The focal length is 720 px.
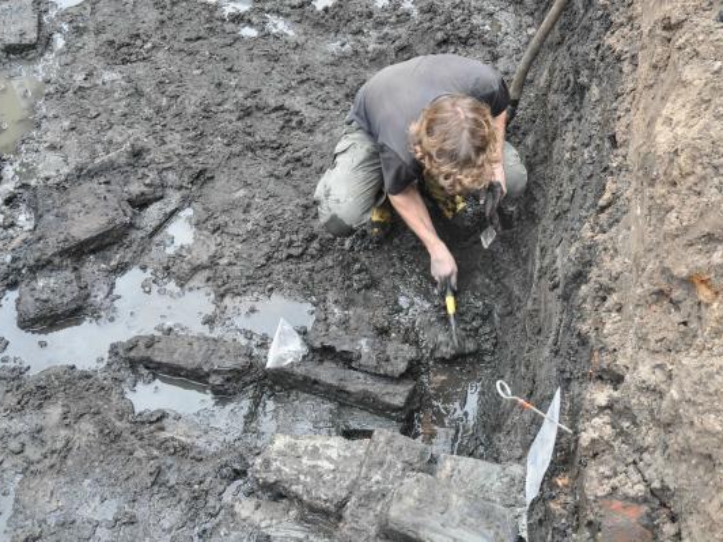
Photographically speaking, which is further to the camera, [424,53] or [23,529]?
[424,53]

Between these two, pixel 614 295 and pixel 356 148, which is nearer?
pixel 614 295

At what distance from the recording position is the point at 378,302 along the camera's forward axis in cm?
403

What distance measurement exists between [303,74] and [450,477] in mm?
3268

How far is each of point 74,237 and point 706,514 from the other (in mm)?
3568

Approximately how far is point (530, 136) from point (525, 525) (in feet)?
7.62

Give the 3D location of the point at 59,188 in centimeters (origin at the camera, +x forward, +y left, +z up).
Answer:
(459, 192, 53)

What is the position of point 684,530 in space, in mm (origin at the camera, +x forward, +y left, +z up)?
(2092, -942, -757)

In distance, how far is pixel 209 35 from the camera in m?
5.44

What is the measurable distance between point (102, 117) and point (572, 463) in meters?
3.92

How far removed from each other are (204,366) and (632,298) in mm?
2146

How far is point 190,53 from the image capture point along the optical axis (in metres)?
5.34

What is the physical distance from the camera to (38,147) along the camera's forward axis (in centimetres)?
482

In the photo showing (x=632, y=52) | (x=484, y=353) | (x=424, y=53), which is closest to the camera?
(x=632, y=52)

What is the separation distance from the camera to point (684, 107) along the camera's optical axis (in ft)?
8.49

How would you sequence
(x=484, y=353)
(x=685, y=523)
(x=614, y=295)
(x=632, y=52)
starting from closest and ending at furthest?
(x=685, y=523), (x=614, y=295), (x=632, y=52), (x=484, y=353)

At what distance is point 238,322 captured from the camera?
13.2ft

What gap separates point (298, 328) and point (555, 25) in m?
2.33

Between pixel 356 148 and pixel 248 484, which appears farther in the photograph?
pixel 356 148

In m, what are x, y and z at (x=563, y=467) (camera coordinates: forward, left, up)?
(2.57, -0.72, -0.70)

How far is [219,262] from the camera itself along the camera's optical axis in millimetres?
4224

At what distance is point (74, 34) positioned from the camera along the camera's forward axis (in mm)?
5532

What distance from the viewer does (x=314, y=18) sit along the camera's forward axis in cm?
551
